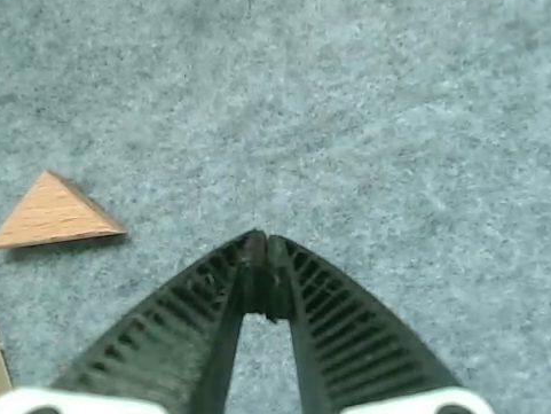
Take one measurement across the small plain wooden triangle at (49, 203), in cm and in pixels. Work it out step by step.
Real span ≈ 2.5 cm
Opposite edges: (45, 171), (54, 243)
Apparent span = sqrt((54 - 45)^2 + (243 - 171)^2) = 73 px
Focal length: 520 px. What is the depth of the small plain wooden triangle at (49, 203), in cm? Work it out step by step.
Depth = focal length * real span / apparent span = 520 * 2.5 / 73 = 17.8 cm
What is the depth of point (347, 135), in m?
0.18
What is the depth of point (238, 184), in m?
0.18
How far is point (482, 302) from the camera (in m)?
0.16
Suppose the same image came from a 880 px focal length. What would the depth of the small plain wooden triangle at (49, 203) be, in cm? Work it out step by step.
Depth = focal length * real span / apparent span = 880 * 2.5 / 73 = 30.1 cm
